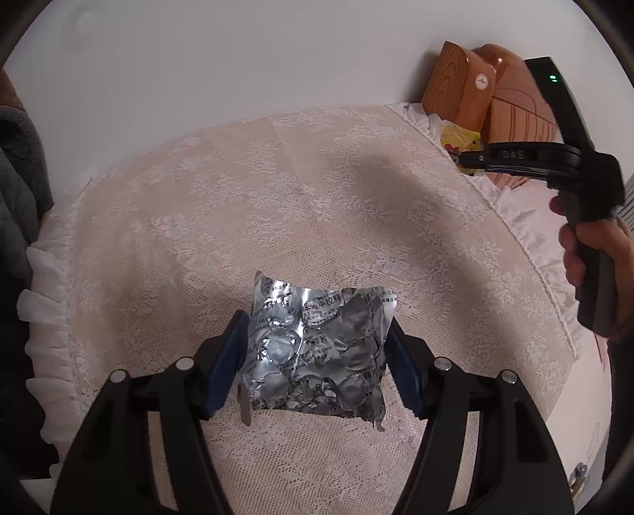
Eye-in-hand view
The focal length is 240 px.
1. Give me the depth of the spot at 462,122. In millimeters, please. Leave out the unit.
362
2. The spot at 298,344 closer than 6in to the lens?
Yep.
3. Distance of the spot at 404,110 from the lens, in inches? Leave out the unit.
15.8
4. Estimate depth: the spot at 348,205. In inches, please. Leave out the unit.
10.1
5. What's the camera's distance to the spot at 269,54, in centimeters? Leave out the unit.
25.0
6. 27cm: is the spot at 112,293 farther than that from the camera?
Nope.
